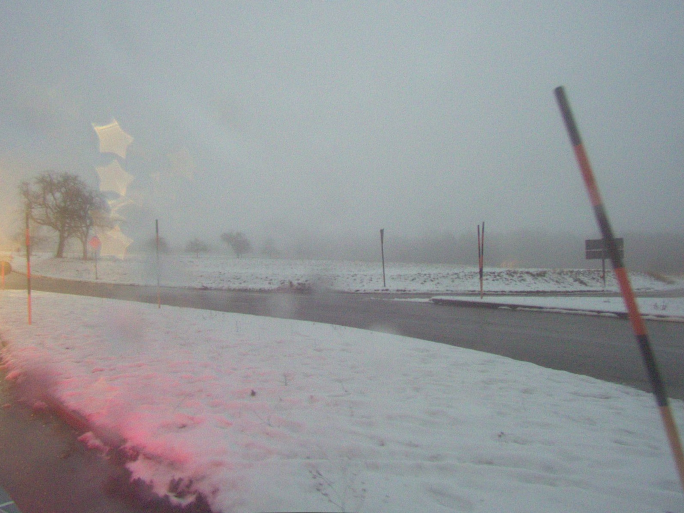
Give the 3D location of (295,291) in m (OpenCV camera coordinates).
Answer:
(-2.18, 1.59, 19.73)

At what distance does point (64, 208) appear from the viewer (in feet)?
149

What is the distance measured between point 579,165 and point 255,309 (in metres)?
10.5

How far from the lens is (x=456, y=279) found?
2409 cm

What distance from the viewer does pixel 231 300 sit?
14.7 meters

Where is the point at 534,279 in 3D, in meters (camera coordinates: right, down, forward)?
(11.84, 1.37, 27.43)

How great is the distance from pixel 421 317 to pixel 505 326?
1.83m

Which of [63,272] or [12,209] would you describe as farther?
[12,209]

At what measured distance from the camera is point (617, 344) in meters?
7.36

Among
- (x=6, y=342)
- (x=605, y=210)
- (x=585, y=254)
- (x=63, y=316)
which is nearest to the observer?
(x=605, y=210)

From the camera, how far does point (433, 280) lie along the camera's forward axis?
23.7 meters

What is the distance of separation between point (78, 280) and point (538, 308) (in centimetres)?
2722

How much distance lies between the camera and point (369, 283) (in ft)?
74.9

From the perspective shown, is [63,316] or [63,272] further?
[63,272]

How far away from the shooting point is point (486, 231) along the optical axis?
13.4 m

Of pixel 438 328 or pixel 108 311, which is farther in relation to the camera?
pixel 108 311

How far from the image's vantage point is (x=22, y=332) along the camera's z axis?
744cm

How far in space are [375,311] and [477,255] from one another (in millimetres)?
4361

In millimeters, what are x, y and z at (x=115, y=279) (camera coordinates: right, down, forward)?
(-15940, 1561, 28835)

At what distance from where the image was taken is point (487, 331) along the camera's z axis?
8294mm

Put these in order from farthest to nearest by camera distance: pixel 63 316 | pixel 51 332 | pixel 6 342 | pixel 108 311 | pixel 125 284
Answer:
1. pixel 125 284
2. pixel 108 311
3. pixel 63 316
4. pixel 51 332
5. pixel 6 342

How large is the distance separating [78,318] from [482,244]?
11.0 m

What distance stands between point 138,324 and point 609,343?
8.22 meters
